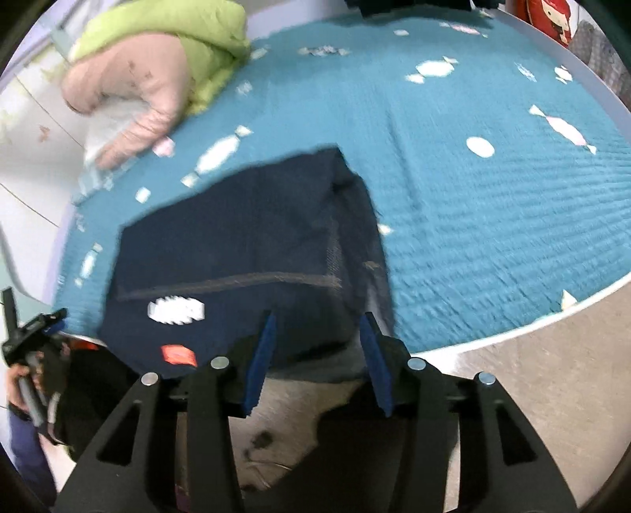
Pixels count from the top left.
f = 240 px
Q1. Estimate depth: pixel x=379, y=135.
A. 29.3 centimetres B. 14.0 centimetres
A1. A

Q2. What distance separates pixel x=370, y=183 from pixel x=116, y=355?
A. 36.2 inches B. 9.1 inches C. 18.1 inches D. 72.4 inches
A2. C

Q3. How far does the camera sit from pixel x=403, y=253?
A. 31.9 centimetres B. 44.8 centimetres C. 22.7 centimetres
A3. C

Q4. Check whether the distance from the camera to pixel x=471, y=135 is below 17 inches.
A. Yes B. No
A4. A

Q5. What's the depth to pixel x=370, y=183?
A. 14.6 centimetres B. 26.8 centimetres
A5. B

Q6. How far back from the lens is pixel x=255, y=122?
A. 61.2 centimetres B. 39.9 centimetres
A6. B

